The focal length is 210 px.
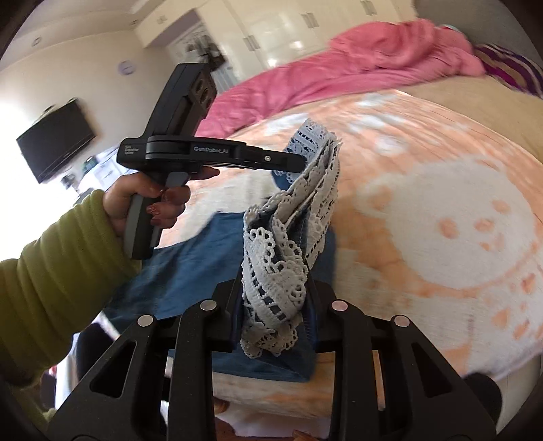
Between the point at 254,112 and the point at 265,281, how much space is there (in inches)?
34.83

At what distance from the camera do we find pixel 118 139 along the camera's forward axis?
1.62 metres

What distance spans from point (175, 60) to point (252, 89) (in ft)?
9.38

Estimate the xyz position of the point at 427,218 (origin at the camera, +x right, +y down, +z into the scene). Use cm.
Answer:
(15.5, 0.2, 16.6)

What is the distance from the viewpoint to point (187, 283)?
255 millimetres

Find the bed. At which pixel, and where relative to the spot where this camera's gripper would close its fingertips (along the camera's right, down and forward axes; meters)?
(424, 210), offset (0.157, -0.043, 0.045)

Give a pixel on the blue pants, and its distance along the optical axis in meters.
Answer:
(190, 271), 0.268 meters

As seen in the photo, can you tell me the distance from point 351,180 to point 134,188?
0.26 meters

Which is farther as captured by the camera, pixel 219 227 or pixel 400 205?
pixel 219 227

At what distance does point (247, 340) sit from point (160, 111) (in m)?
0.18

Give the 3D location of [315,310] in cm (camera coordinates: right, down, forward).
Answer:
(1.7, 3.6, 7.3)

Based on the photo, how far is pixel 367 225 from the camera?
0.20 m

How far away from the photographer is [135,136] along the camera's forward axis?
182.9 cm

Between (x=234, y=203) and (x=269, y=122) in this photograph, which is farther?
(x=269, y=122)

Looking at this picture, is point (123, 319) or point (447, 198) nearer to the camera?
point (447, 198)

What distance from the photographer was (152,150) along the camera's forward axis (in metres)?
0.14

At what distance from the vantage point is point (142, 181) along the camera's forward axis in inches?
6.30

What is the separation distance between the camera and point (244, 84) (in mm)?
810

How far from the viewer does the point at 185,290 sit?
0.25 meters
